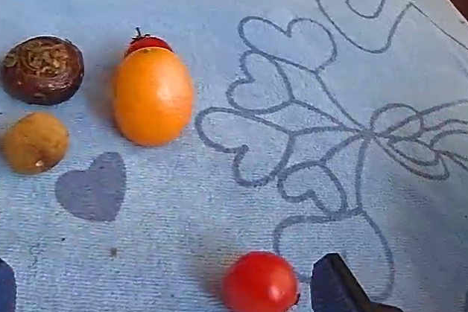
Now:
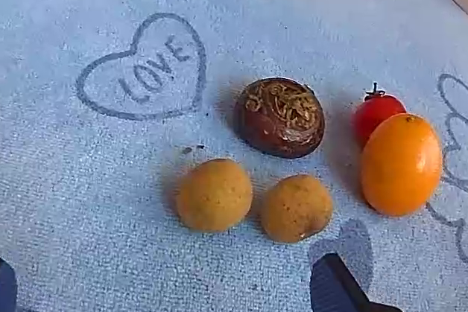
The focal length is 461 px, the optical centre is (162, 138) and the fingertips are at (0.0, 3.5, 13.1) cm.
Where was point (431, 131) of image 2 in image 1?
[175, 60]
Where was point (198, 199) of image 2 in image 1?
out of view
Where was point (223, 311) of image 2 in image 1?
out of view
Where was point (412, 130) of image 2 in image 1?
[149, 60]
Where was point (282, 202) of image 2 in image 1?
[13, 136]
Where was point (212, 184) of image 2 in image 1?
out of view
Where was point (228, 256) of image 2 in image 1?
out of view
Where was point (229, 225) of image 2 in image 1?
out of view
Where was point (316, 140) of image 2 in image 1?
[73, 85]
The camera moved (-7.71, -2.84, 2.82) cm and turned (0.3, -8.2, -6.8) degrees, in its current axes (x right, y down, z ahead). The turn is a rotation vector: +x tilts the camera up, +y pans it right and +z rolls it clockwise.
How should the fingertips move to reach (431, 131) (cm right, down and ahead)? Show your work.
Same point in image 1: (175, 60)
Lens distortion: too large to triangulate
Depth ~ 17.1 cm
Right of the camera ~ 11.4 cm
Down from the camera ~ -0.3 cm
Offset = (right, down, depth) - fingertips = (11.4, -0.3, 17.1) - (0.0, 3.5, 13.1) = (11.4, -3.8, 4.0) cm
Is that point where the fingertips would close? no
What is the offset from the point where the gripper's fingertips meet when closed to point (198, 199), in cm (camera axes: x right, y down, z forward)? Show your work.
Same point in image 1: out of view, so can't triangulate
Depth ~ 15.8 cm
Right of the camera = (x - centre x) * depth / focal length = (198 - 162) * 15.8 / 461 = 1.2 cm
Down from the camera = (y - centre y) * depth / focal length = (199 - 138) * 15.8 / 461 = 2.1 cm
Offset = (right, down, depth) - fingertips = (1.2, 2.1, 15.8) - (0.0, 3.5, 13.1) = (1.2, -1.4, 2.7) cm
Is that point where the fingertips would close? no
